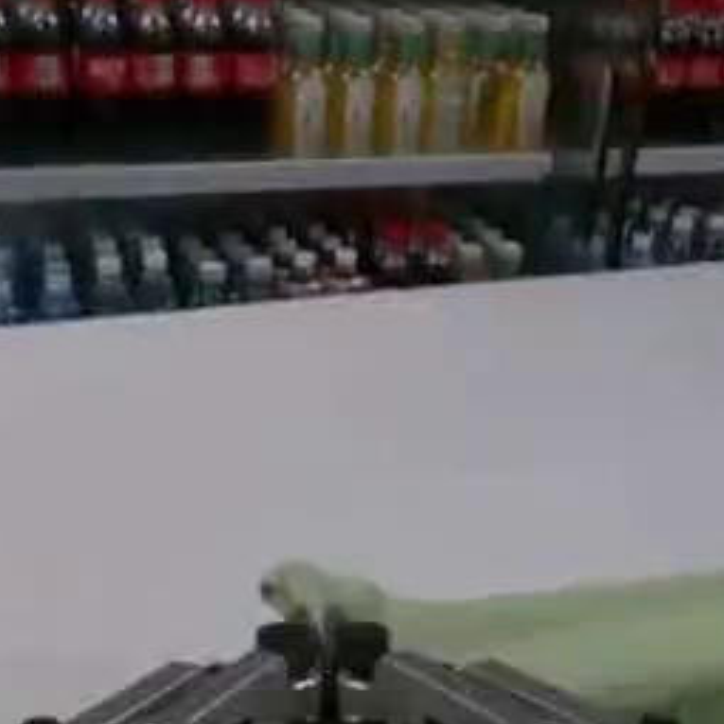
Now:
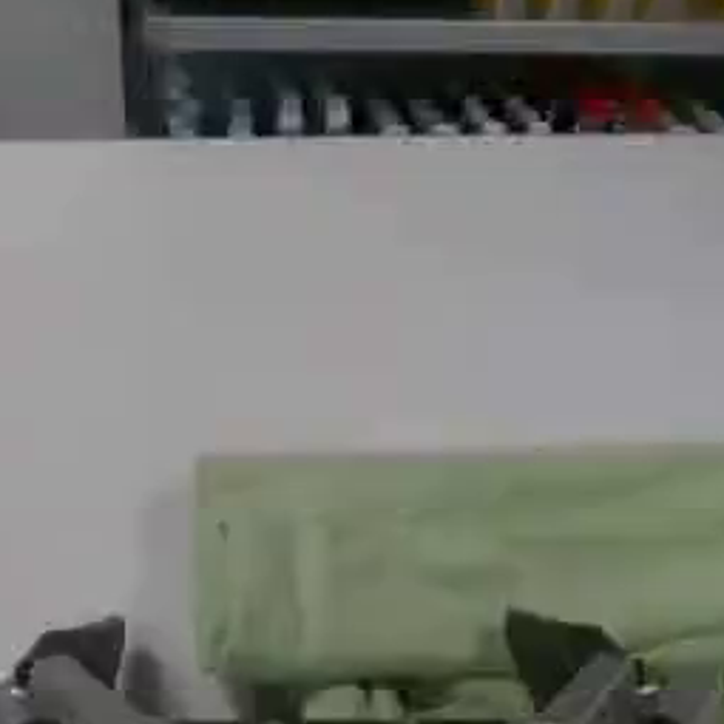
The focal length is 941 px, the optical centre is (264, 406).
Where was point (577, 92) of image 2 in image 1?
[372, 215]
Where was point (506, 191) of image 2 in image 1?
[403, 354]
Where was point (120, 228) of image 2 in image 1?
[35, 436]
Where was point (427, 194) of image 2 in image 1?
[331, 365]
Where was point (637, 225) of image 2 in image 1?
[534, 380]
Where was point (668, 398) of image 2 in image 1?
[644, 570]
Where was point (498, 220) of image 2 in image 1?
[408, 387]
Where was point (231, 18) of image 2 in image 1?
[42, 169]
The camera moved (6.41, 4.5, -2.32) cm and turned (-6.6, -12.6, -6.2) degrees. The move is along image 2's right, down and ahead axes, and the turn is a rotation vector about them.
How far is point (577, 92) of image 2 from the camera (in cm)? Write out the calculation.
Match in image 1: (372, 215)
Lens distortion: small
Without the rotation = (372, 215) rotated by (6.6, 12.6, 6.2) degrees = (626, 111)
Shift in x = 626 - 577 = 49 px
Pixels from centre = 626 - 264 = 362 px
Depth = (focal length * move right - pixels from centre * move ahead) / shift = (941 * 6.41 - 362 * (-2.32)) / 49 = (6031.81 - (-839.84)) / 49 = 6871.65 / 49 = 140.2 cm
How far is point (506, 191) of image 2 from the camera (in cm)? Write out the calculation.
Match in image 1: (403, 354)
Lens distortion: small
Without the rotation = (403, 354) rotated by (6.6, 12.6, 6.2) degrees = (640, 266)
Shift in x = 640 - 506 = 134 px
Pixels from centre = 640 - 264 = 376 px
Depth = (focal length * move right - pixels from centre * move ahead) / shift = (941 * 6.41 - 376 * (-2.32)) / 134 = (6031.81 - (-872.32)) / 134 = 6904.13 / 134 = 51.5 cm
